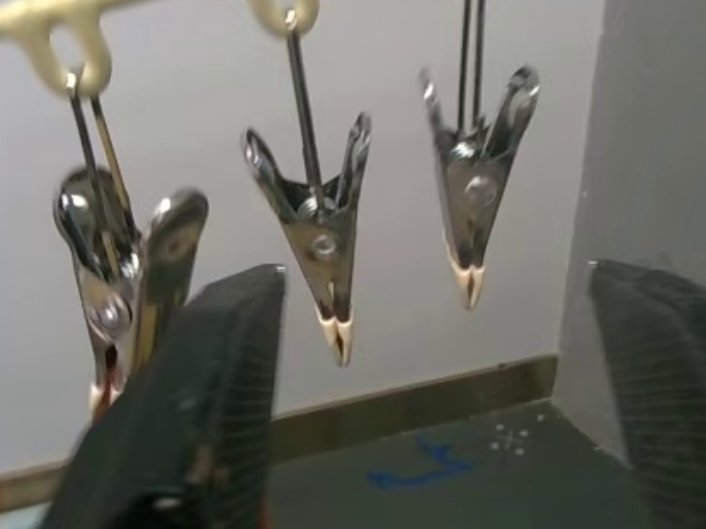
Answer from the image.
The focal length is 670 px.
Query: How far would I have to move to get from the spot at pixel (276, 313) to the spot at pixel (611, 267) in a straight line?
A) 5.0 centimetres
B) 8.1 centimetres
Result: A
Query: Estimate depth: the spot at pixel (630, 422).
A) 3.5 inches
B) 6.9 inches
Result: A
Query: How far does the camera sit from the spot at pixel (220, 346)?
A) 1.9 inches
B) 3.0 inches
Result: B
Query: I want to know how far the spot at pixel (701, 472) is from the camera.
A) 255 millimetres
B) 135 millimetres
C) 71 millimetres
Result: C
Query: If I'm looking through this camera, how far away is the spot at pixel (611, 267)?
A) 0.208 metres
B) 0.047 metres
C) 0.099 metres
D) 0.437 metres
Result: C
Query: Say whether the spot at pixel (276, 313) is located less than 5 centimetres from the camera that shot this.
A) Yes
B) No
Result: B
